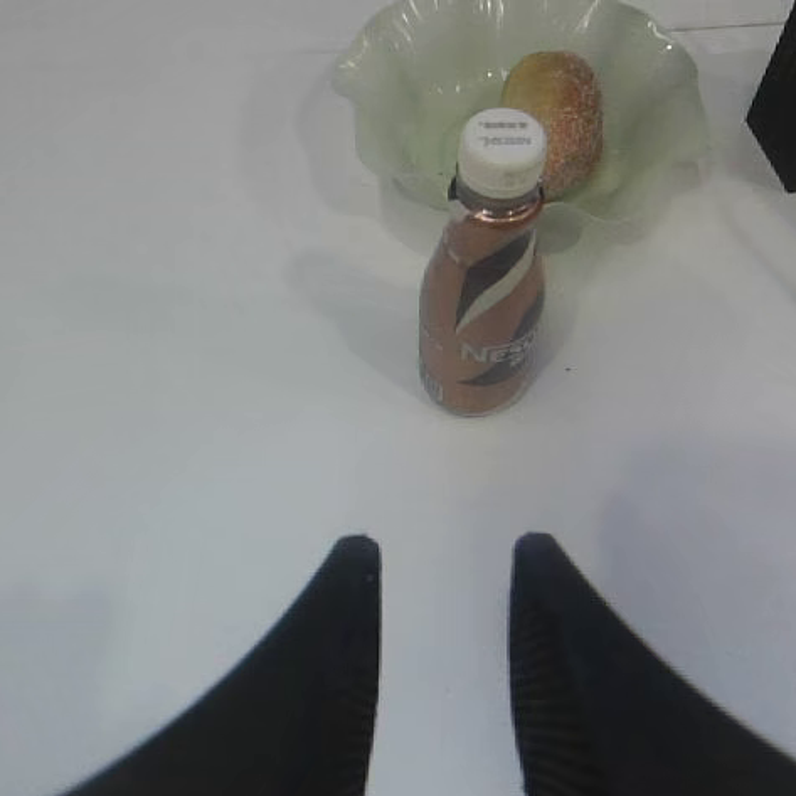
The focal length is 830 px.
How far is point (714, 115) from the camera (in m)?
0.561
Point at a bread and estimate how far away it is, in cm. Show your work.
Location: (556, 101)
Edge pixels: (532, 54), (591, 181)
Size in the image = √((591 − 532)² + (181 − 54)²) = 140 px
Physical size ≈ 8.3 cm
Depth = focal length × physical size ÷ size in the image = 830 × 8.3 ÷ 140 = 49.2 cm
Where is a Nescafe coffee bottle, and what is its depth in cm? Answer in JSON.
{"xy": [485, 320], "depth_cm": 35.8}
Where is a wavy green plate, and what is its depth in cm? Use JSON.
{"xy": [381, 84], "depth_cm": 50.3}
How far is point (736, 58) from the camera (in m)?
0.594
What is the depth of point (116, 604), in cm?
37.2
